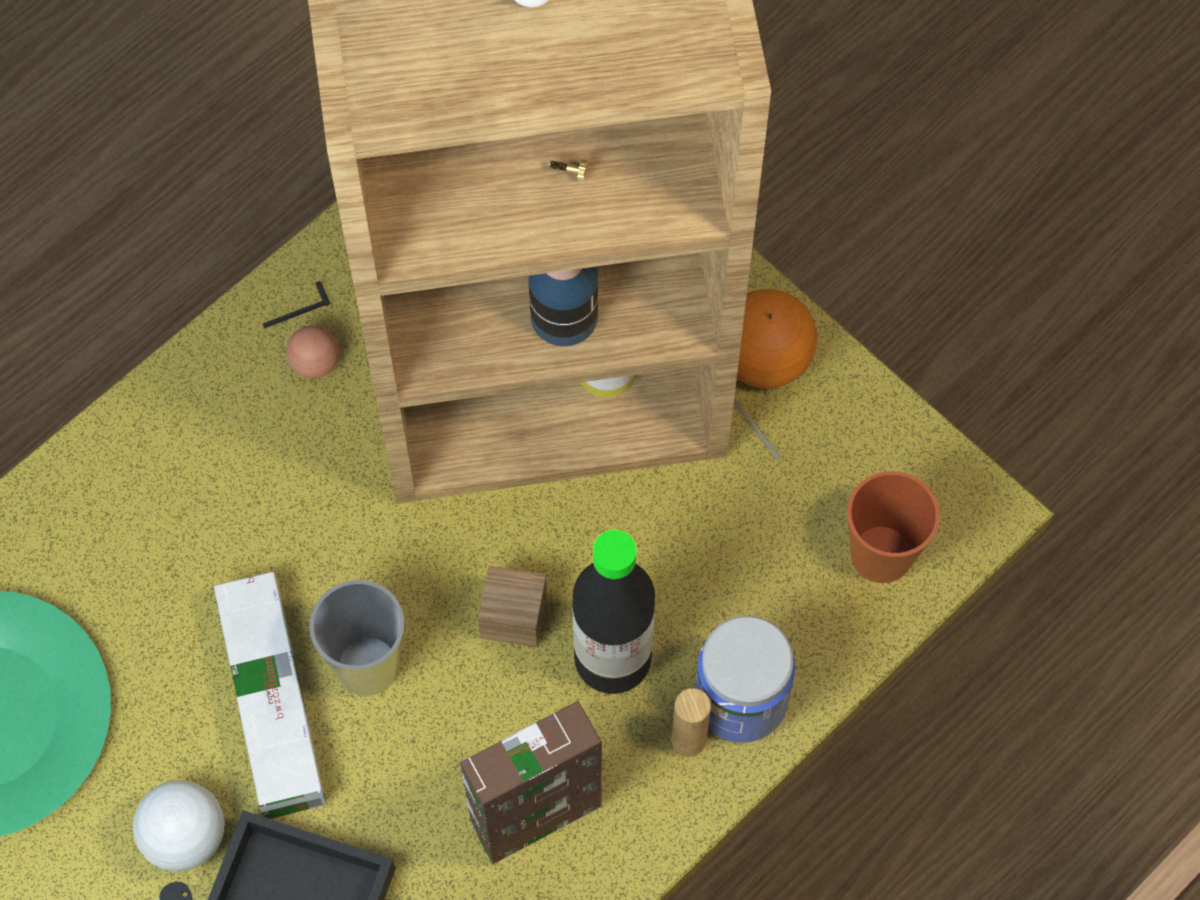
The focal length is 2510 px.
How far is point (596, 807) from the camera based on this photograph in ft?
6.19

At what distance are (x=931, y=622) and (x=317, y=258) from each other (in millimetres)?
587

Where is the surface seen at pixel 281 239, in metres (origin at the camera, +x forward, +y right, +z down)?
(2.893, -0.368, -0.243)

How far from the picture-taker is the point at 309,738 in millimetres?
1875

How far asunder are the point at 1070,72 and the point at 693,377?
1.15 meters

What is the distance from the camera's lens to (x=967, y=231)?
289.8cm

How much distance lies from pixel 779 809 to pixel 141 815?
3.143 feet

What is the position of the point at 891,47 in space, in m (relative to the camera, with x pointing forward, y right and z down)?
(2.996, 0.349, -0.481)

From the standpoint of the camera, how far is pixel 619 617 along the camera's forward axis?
178.7 centimetres

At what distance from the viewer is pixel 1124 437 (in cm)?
279.5

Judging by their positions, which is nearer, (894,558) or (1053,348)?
(894,558)

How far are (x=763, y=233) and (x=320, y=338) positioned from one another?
99.8cm

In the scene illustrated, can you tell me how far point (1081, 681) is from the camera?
2683mm

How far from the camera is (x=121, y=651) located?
6.370 ft

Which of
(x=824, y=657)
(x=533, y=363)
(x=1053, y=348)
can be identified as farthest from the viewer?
(x=1053, y=348)

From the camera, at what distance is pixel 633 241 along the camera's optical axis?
1.66 m
